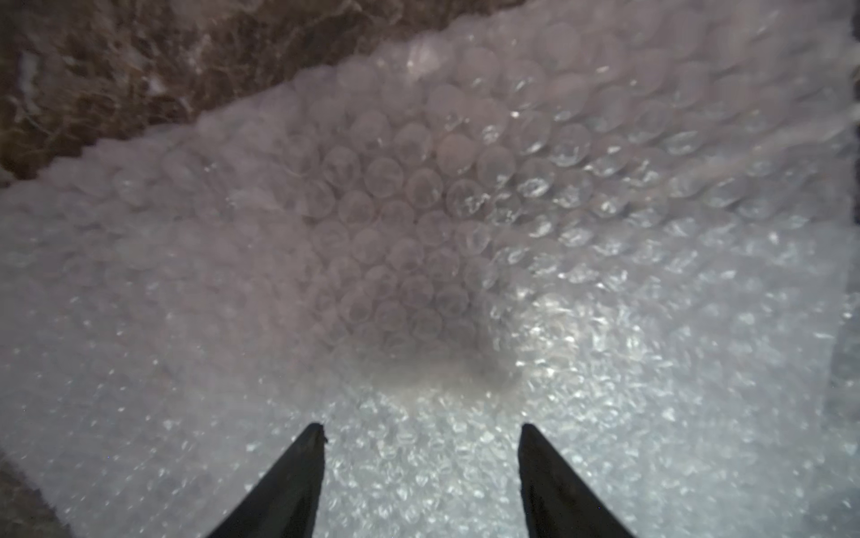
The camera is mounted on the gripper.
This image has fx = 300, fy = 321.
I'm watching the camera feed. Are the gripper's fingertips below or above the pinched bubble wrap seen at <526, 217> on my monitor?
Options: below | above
below
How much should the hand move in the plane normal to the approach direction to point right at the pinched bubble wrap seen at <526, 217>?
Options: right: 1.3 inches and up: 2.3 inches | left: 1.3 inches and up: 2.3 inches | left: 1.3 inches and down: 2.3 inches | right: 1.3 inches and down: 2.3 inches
right: 1.3 inches and up: 2.3 inches
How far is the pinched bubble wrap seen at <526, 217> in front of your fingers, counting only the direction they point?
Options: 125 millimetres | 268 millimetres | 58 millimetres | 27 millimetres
27 millimetres
